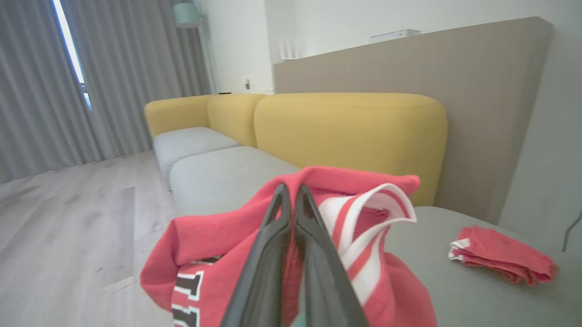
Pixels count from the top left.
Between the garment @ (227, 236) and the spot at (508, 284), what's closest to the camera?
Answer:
garment @ (227, 236)
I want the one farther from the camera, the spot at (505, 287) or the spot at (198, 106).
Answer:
spot at (198, 106)
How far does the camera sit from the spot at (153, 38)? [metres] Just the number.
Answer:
2.82
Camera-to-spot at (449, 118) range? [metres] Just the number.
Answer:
0.82
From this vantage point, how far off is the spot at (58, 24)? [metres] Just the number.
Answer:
2.28
